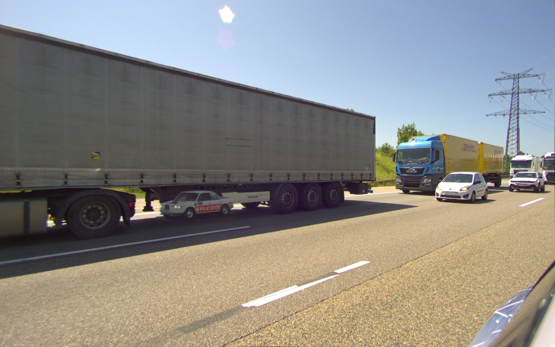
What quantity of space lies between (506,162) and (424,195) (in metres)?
19.3

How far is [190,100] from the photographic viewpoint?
24.7ft

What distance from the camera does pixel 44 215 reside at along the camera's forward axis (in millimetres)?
6996

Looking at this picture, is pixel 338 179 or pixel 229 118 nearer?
pixel 229 118

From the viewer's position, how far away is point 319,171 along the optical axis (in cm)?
1081

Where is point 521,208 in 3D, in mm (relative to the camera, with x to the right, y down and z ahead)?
(9889, 1475, 11478)

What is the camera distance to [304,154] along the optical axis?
10.3 m

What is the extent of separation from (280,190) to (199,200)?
294cm

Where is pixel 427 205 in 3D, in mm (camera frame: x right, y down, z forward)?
(6596, 1461, 12291)

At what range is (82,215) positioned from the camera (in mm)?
6126

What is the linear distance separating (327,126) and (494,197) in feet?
40.0

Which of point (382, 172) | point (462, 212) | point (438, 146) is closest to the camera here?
point (462, 212)

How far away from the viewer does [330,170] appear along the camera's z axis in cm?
1122

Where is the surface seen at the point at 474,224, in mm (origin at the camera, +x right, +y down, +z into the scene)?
(5558, 1455, 7950)

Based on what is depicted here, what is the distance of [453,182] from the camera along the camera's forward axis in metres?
14.3

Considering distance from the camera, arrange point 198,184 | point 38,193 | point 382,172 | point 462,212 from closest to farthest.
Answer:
1. point 38,193
2. point 198,184
3. point 462,212
4. point 382,172

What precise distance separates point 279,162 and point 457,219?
18.5ft

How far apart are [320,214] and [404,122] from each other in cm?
3376

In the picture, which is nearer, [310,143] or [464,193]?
[310,143]

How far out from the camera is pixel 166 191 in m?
7.48

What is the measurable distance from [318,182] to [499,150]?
25.9m

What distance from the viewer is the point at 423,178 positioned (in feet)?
59.8

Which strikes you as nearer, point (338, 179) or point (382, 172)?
point (338, 179)
